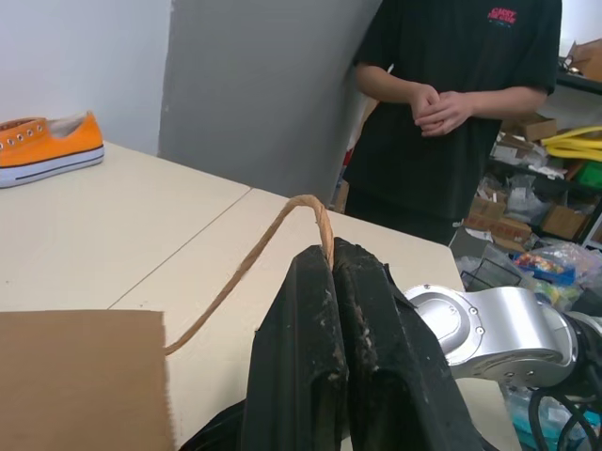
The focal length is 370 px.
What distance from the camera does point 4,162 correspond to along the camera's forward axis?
0.464 m

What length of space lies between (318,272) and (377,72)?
94.9 centimetres

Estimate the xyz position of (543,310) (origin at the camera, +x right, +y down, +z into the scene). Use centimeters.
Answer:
(16.8, 5.9, 25.8)

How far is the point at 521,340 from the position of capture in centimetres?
23.0

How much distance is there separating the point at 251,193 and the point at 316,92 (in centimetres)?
44.0

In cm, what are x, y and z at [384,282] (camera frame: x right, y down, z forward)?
(1.6, 1.1, 7.2)

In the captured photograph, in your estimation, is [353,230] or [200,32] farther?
[200,32]

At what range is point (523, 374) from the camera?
0.247 metres

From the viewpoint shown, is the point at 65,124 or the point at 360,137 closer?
the point at 65,124

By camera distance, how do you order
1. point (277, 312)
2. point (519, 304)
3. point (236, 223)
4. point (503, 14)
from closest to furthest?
point (277, 312)
point (519, 304)
point (236, 223)
point (503, 14)

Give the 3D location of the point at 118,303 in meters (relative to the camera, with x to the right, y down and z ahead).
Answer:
(-0.171, 0.072, 0.341)

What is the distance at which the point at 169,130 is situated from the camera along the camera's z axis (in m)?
0.971

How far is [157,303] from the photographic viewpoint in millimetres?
355

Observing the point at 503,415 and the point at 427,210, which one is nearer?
the point at 503,415

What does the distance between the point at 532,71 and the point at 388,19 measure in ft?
1.185

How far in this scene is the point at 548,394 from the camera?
0.265m

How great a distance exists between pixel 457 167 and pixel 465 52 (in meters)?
0.269

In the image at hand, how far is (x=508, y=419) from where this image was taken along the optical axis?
32.9 cm

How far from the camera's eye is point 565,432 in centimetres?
27.8

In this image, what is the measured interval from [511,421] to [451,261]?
296 mm

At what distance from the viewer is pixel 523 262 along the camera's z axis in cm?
166.7

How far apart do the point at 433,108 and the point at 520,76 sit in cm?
24.9

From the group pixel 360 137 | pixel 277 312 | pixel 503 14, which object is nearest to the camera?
pixel 277 312
